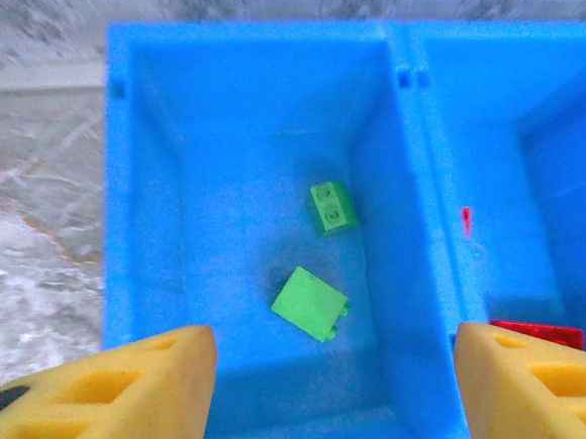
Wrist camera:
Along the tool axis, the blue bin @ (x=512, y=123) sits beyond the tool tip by 26.7 cm.
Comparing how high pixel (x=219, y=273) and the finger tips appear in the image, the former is higher.
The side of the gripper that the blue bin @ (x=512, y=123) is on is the right.
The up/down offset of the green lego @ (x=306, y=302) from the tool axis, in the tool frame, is 9.3 cm down.
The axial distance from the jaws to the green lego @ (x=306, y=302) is 12.5 cm.
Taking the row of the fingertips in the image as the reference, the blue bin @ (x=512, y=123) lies above it.
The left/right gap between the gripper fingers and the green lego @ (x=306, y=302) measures 1.6 cm to the left.
